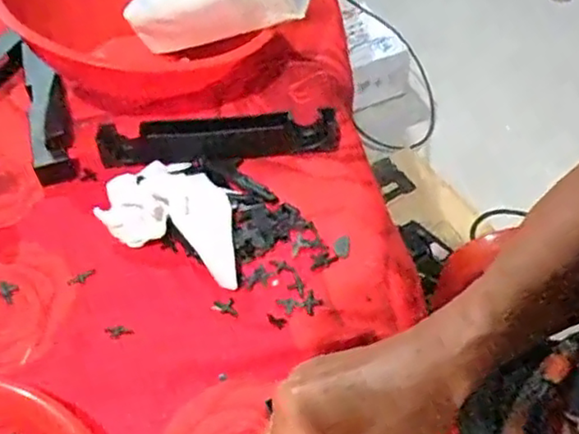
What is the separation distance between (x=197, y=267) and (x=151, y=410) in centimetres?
10.8

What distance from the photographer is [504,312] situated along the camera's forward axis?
0.301 m

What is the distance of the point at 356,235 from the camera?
479 mm

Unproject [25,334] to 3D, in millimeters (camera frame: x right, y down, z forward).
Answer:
(-180, 80, 435)

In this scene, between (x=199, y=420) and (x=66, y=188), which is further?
(x=66, y=188)

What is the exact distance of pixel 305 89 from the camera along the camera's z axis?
0.587 m

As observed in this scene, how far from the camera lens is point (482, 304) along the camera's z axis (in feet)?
1.022

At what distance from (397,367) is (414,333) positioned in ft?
0.085

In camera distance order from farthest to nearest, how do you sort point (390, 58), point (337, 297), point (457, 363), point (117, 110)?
point (390, 58), point (117, 110), point (337, 297), point (457, 363)

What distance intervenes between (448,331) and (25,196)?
1.231ft

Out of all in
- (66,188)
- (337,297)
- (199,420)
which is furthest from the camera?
(66,188)

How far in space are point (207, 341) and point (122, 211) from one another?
0.117 m

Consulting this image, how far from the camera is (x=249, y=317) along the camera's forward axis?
0.434 m

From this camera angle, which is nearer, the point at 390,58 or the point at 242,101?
the point at 242,101

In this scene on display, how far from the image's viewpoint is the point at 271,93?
22.54 inches

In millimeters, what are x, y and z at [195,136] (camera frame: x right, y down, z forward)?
(-77, -65, 523)

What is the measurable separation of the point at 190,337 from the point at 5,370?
0.121 m

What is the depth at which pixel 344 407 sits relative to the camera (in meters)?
0.286

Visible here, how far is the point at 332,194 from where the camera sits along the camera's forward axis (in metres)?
0.514

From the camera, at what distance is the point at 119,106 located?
580 millimetres

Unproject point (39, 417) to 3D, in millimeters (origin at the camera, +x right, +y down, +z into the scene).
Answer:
(-147, 117, 376)

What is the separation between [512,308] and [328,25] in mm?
437

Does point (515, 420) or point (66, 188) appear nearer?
point (515, 420)
